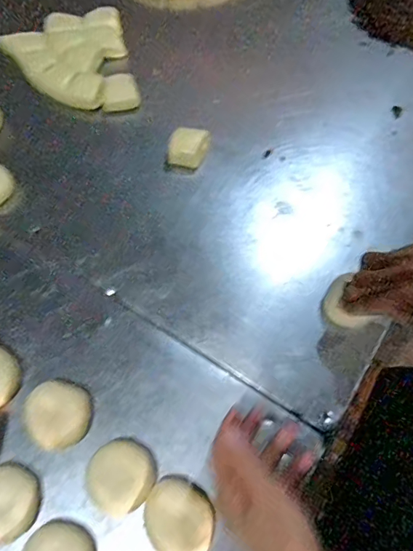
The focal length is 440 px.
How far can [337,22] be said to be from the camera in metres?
0.700

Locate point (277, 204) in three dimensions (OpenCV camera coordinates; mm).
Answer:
(86, -87, 541)

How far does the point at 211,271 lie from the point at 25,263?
0.221 meters

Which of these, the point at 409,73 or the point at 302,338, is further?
the point at 409,73

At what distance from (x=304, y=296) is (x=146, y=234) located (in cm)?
20.0

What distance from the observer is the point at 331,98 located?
24.23 inches

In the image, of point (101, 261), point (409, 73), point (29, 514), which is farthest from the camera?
point (409, 73)

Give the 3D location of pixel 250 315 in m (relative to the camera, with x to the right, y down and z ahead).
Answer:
(0.049, 0.044, 0.490)

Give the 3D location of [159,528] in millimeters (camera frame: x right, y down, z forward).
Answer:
(-42, 223, 386)

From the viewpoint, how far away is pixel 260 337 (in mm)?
481

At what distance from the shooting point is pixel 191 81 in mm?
633

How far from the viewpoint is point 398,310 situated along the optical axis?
0.431 metres

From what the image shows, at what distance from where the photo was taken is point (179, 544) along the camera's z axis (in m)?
0.376

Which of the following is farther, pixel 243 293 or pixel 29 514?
pixel 243 293

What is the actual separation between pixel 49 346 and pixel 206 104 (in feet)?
1.246

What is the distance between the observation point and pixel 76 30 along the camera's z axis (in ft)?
2.169

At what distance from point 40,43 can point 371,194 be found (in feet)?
1.724

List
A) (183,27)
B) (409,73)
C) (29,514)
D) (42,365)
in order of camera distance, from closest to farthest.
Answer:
1. (29,514)
2. (42,365)
3. (409,73)
4. (183,27)

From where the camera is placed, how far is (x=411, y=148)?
0.604 m

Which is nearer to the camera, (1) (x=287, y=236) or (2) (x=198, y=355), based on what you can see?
(2) (x=198, y=355)

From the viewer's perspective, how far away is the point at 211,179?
0.563 metres

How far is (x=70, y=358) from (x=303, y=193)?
33.4 centimetres

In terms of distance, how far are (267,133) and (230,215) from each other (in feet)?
0.461
